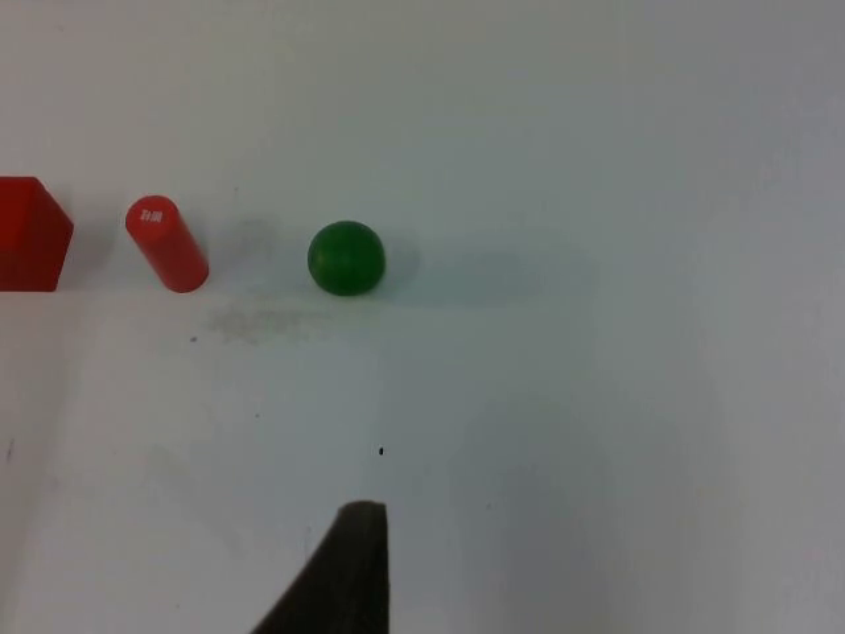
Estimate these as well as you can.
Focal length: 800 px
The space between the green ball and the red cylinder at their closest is 2.5 inches.
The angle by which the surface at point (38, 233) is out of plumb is 0°.
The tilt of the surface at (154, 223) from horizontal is 9°.
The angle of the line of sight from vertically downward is 29°.
